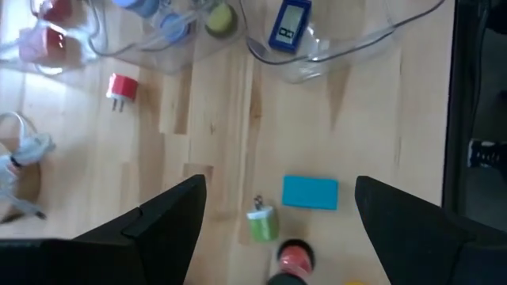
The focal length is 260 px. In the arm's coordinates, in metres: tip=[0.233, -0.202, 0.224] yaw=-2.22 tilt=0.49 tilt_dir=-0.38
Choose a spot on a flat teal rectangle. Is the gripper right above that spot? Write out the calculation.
Flat teal rectangle: pixel (310, 192)
Going straight down, the gripper lands at: (288, 180)
Gap right in the picture ≈ 0.025 m
Gap up in the picture ≈ -0.013 m
Picture right, in the arm's axes = (cos(yaw), sin(yaw)) = (cos(-2.22), sin(-2.22)) = (-0.605, -0.797)
Picture up, in the arm's axes = (-sin(yaw), cos(yaw)) = (0.797, -0.605)
Move = gap right × picture right + gap up × picture up = 0.025 × (-0.605, -0.797) + (-0.013) × (0.797, -0.605) = (-0.025, -0.012) m
Goal = tip + move = (0.233, -0.202) + (-0.025, -0.012) = (0.208, -0.214) m
Length of the move = √((-0.025)² + (-0.012)²) = 0.028 m
Lined up (within 0.02 m)? 0.028 ≥ 0.02, so no
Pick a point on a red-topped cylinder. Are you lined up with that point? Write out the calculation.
Red-topped cylinder: pixel (295, 257)
Going straight down, the gripper lands at: (288, 180)
Gap right in the picture ≈ 0.007 m
Gap up in the picture ≈ -0.087 m
Picture right, in the arm's axes = (cos(yaw), sin(yaw)) = (cos(-2.22), sin(-2.22)) = (-0.605, -0.797)
Picture up, in the arm's axes = (-sin(yaw), cos(yaw)) = (0.797, -0.605)
Move = gap right × picture right + gap up × picture up = 0.007 × (-0.605, -0.797) + (-0.087) × (0.797, -0.605) = (-0.074, 0.047) m
Goal = tip + move = (0.233, -0.202) + (-0.074, 0.047) = (0.159, -0.155) m
Length of the move = √((-0.074)² + 0.047²) = 0.088 m
Lined up (within 0.02 m)? 0.088 ≥ 0.02, so no
